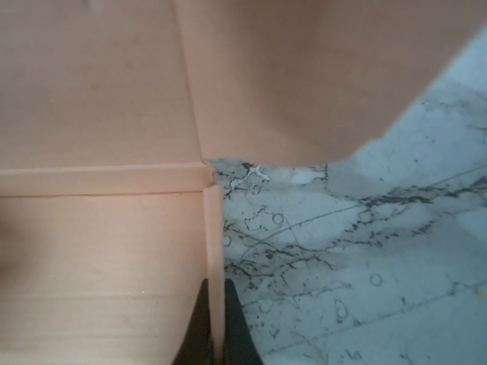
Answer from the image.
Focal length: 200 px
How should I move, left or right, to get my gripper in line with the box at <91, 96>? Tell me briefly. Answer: The lateral correction needed for the box at <91, 96> is to the left.
